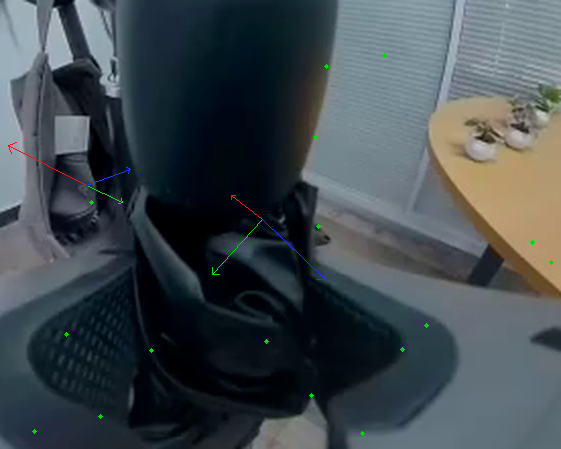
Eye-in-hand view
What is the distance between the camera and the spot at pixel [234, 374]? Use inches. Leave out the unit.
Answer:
4.4
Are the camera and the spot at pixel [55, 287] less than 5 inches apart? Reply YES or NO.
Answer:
YES.
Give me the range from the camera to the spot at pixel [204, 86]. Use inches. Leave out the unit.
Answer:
2.8
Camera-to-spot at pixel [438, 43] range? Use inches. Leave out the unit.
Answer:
39.6
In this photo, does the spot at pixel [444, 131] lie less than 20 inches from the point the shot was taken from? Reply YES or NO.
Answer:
NO.
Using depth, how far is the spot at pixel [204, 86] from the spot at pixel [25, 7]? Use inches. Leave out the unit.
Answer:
55.0
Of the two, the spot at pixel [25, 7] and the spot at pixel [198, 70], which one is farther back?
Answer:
spot at pixel [25, 7]
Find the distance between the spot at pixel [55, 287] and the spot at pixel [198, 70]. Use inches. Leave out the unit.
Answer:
2.8
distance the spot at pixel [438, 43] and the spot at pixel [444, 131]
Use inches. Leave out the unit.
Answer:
24.0
